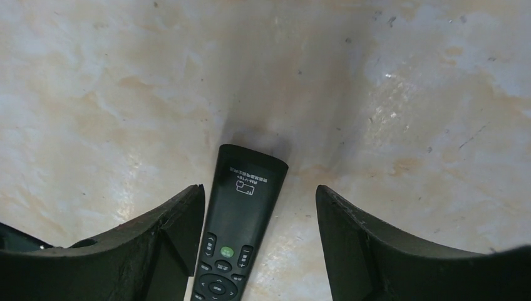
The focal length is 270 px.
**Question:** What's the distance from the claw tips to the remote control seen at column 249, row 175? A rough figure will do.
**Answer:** about 1 centimetre

